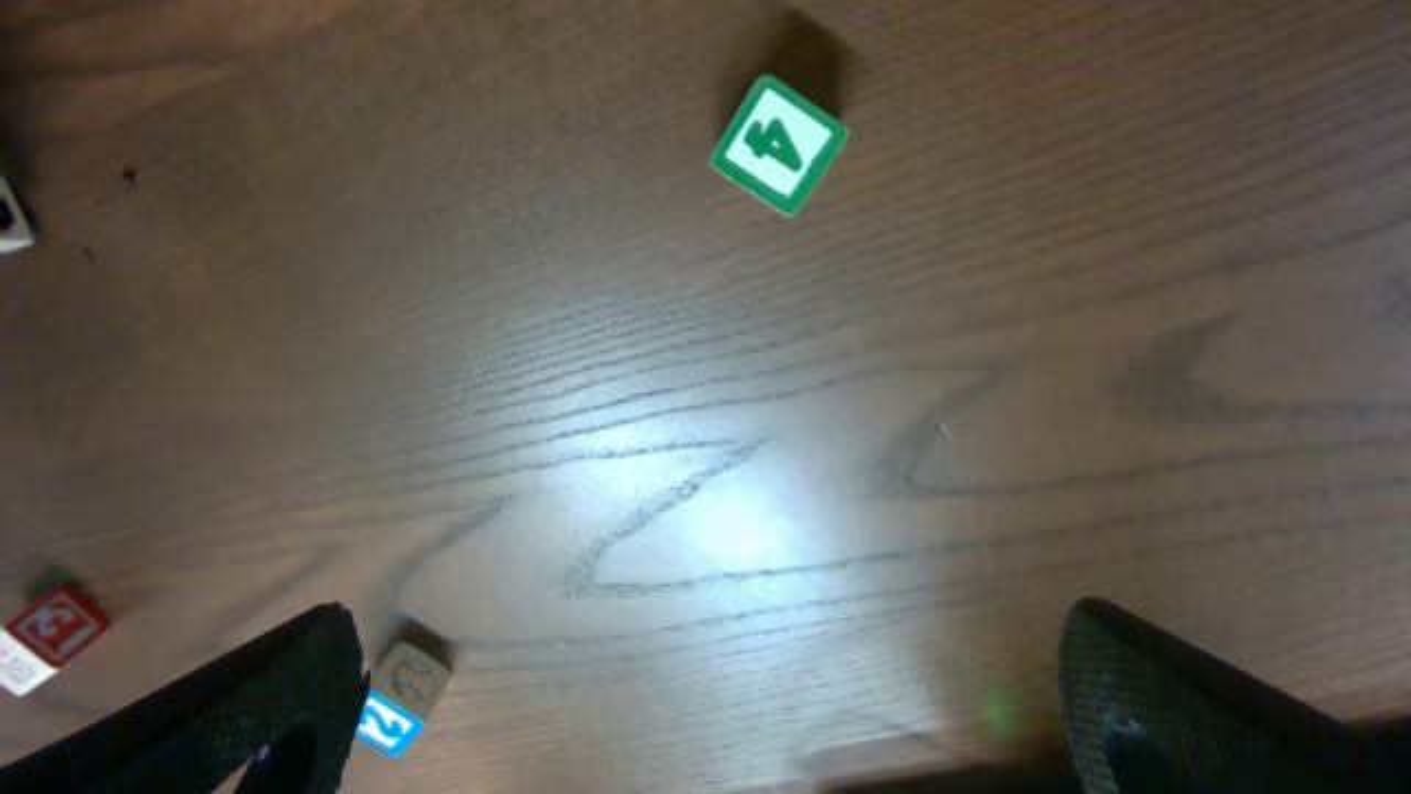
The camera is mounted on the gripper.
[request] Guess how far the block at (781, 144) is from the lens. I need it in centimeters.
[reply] From where the picture was taken, the block at (781, 144) is about 20.2 centimeters away.
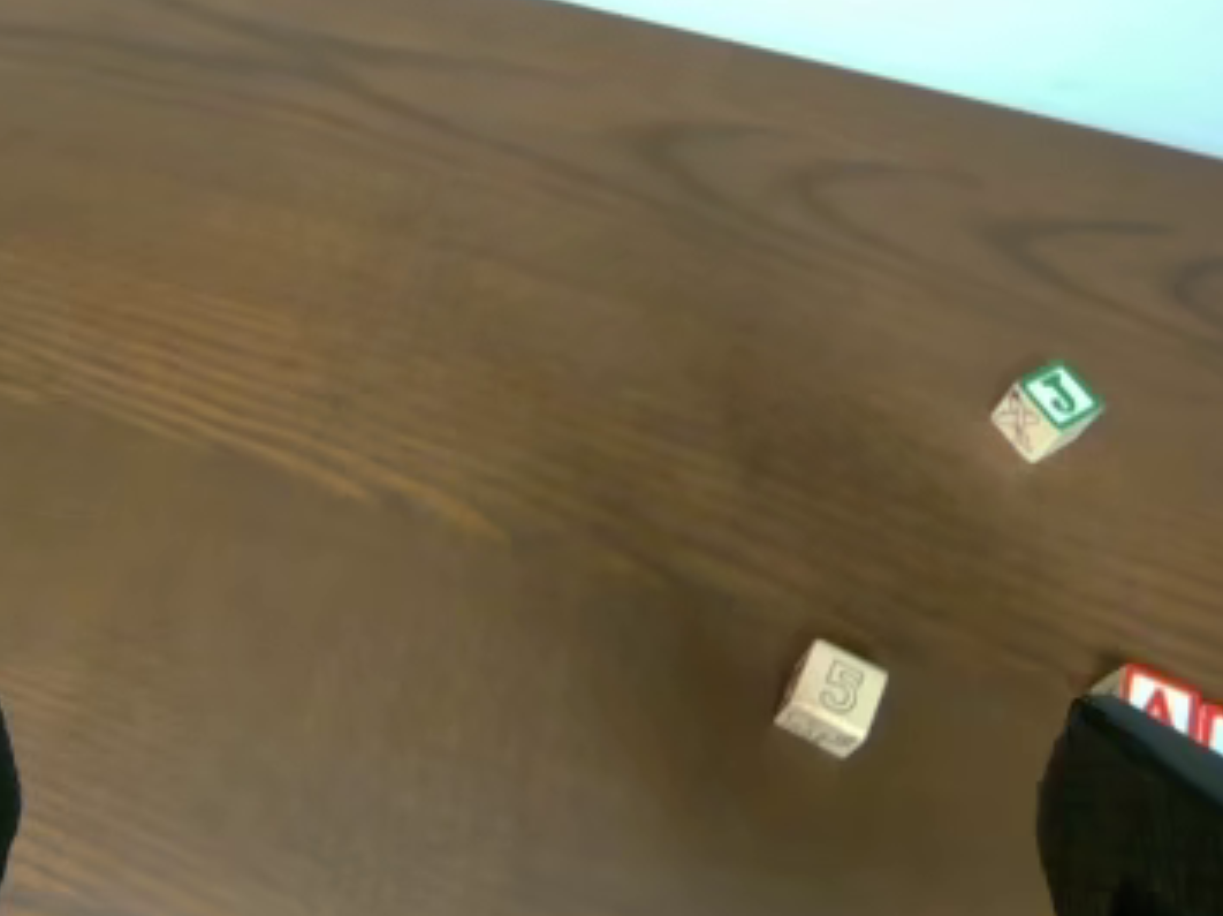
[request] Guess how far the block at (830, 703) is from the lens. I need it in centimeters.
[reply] From where the picture was taken, the block at (830, 703) is about 42.4 centimeters away.
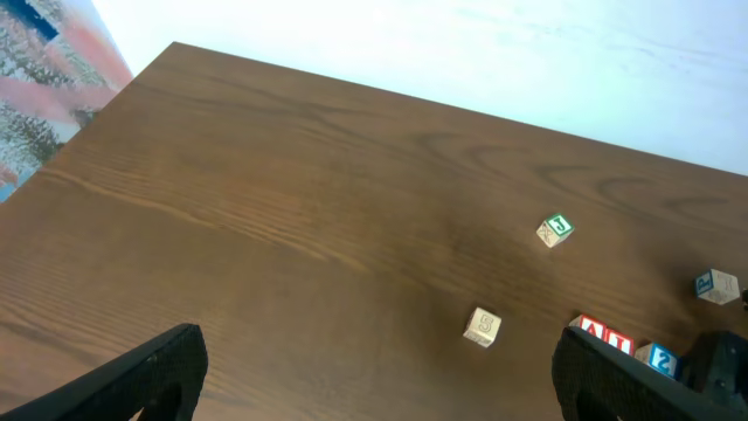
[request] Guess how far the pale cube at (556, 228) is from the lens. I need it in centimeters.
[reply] From where the picture was taken, the pale cube at (556, 228) is about 50.2 centimeters away.
